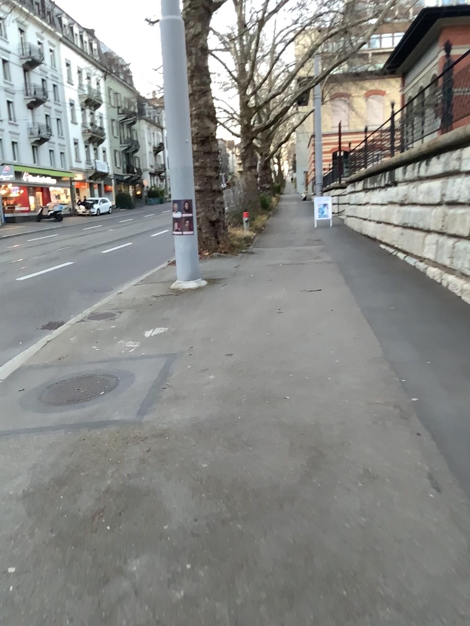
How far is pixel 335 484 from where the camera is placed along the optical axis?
276 cm

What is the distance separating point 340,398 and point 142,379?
1.76 m

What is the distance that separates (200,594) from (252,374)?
250 cm

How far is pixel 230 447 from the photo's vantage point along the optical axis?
327 cm

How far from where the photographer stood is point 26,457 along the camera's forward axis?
3.40m

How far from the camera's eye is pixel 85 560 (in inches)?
92.4

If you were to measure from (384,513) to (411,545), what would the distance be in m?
0.24

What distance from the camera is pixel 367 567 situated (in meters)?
2.15

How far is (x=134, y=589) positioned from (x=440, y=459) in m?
1.78

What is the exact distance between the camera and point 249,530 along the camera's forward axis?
2434mm

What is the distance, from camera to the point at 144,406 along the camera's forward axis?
4035 mm

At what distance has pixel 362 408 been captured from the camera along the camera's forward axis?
12.0 feet

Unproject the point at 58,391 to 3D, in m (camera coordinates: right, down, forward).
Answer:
(-1.53, 0.74, 4.52)

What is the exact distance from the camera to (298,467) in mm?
2967

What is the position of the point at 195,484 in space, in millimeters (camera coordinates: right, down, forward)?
(-212, 992, 2883)

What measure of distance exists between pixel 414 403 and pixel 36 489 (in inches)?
99.6

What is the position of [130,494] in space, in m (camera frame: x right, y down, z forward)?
(-0.57, 1.03, 2.85)
